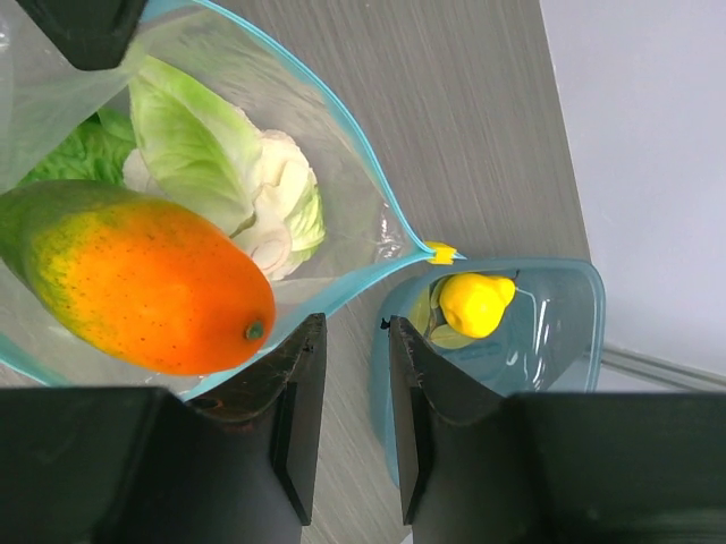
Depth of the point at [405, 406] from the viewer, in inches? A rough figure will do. Looks like 3 in.
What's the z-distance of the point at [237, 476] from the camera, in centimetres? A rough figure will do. Roughly 6 cm.
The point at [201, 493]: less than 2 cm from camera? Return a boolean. False
